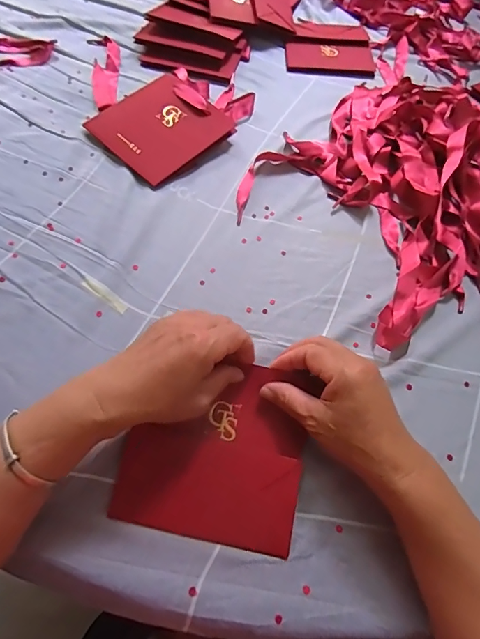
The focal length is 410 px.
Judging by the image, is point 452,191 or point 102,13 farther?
point 102,13

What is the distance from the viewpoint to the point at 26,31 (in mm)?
625

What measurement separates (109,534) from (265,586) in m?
0.121

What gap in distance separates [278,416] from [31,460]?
0.184 metres

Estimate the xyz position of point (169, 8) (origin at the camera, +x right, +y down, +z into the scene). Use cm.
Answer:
(-11.5, -50.8, 63.2)

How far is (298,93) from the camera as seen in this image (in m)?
0.595

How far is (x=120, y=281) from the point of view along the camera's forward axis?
415 millimetres

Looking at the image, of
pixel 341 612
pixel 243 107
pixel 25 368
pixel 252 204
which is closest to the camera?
pixel 341 612

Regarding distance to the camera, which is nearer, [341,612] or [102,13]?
[341,612]

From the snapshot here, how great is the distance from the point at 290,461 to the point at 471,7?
3.018 feet

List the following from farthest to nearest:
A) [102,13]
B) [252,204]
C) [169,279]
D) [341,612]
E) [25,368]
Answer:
[102,13]
[252,204]
[169,279]
[25,368]
[341,612]

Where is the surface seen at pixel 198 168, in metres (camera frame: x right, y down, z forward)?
(-0.052, -0.191, 0.499)

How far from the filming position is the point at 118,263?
42.4 centimetres

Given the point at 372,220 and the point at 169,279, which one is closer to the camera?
the point at 169,279

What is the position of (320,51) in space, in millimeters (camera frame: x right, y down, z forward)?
(133, -443, 639)

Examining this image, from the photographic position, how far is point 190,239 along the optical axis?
44.7cm

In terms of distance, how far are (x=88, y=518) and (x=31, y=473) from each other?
6.8 cm

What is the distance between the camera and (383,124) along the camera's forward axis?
527 mm

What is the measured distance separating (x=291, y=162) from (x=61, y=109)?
32.3cm

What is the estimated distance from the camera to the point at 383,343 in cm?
38.8

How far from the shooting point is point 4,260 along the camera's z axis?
1.380ft

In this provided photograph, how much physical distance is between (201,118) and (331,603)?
1.715ft

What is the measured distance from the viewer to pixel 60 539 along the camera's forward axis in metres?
0.313
